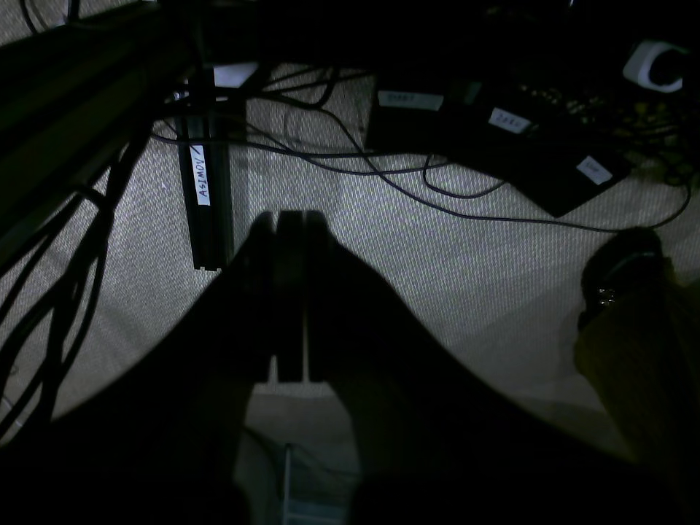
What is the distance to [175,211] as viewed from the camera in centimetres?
64.3

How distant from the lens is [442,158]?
0.608 m

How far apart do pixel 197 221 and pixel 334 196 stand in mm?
222

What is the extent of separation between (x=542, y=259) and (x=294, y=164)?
1.520 feet

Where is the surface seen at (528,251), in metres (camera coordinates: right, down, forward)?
(0.309, -0.018, 0.718)

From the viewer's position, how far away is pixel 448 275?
2.452 ft

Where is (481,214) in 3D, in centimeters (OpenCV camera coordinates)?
(21.4, -7.9, 67.3)

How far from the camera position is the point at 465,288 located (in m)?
0.764

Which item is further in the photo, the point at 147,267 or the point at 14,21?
the point at 147,267

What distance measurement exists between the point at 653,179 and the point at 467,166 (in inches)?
11.60

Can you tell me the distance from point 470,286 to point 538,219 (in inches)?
6.51

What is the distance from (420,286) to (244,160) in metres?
0.388

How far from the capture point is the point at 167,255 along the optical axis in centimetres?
69.5

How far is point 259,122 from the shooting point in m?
0.575

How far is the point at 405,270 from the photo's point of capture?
73.9 centimetres

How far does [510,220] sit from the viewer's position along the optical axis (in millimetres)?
680

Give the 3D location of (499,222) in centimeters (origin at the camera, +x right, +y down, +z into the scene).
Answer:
(24.7, -6.6, 68.4)

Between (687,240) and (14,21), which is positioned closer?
(14,21)

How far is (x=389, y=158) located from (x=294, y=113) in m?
0.156

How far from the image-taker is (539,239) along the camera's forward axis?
0.705 m
